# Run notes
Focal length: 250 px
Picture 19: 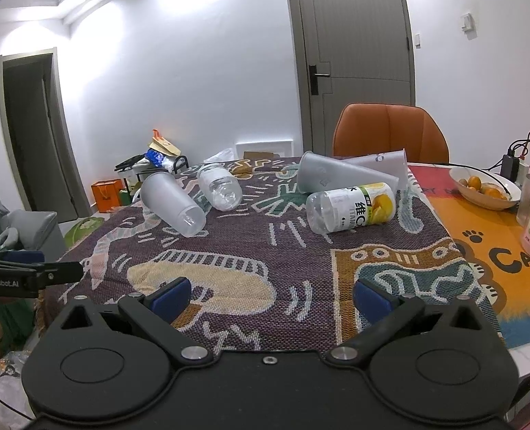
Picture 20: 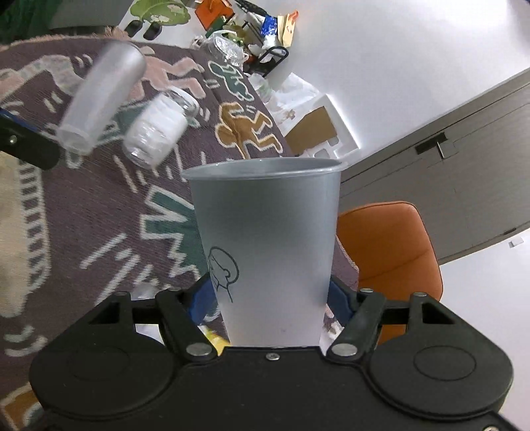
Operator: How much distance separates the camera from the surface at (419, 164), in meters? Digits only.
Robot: 1.307
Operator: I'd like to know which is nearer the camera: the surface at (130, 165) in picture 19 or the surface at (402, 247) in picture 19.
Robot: surface at (402, 247) in picture 19
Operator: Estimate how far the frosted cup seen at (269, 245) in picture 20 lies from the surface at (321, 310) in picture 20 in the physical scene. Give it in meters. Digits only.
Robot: 0.048
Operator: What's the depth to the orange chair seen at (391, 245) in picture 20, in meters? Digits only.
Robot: 0.666
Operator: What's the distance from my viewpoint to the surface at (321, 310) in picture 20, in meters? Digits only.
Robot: 0.112
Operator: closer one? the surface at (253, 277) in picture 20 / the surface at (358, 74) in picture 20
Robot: surface at (253, 277) in picture 20
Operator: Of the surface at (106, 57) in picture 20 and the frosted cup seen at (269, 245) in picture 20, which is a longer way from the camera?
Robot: surface at (106, 57) in picture 20
